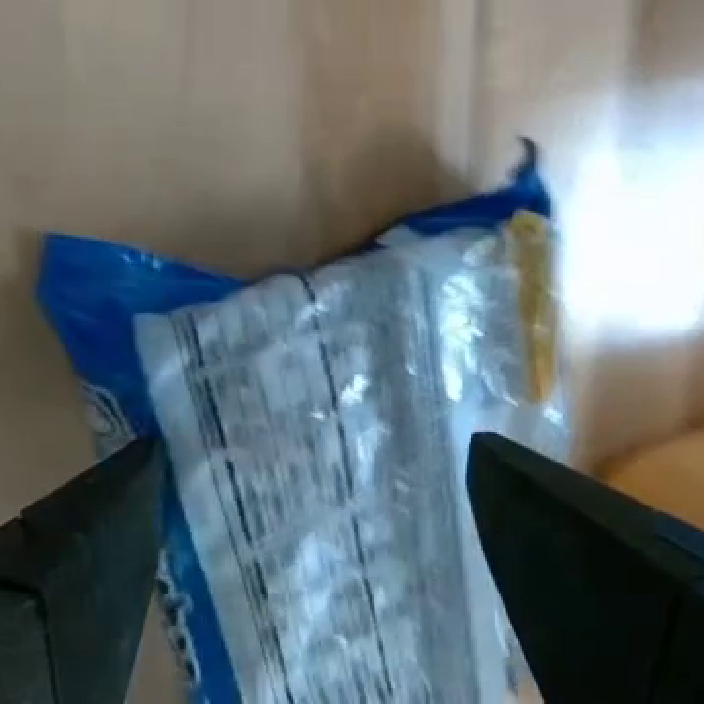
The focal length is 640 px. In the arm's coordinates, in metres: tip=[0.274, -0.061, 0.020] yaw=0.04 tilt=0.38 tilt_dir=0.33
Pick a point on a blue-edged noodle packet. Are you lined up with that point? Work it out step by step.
Blue-edged noodle packet: pixel (351, 413)
Going straight down, the gripper lands at: (299, 436)
Offset right in the picture ≈ 0.011 m
Offset up in the picture ≈ 0.003 m
Picture right, in the arm's axes = (cos(yaw), sin(yaw)) = (cos(0.04), sin(0.04)) = (0.999, 0.040)
Picture up, in the arm's axes = (-sin(yaw), cos(yaw)) = (-0.040, 0.999)
Move = offset right · picture right + offset up · picture up = 0.011 · (0.999, 0.040) + 0.003 · (-0.040, 0.999) = (0.011, 0.003) m
New position = tip + move = (0.274, -0.061) + (0.011, 0.003) = (0.285, -0.058) m
Length of the move = √(0.011² + 0.003²) = 0.011 m
Lined up (within 0.02 m)? 0.011 < 0.02, so yes
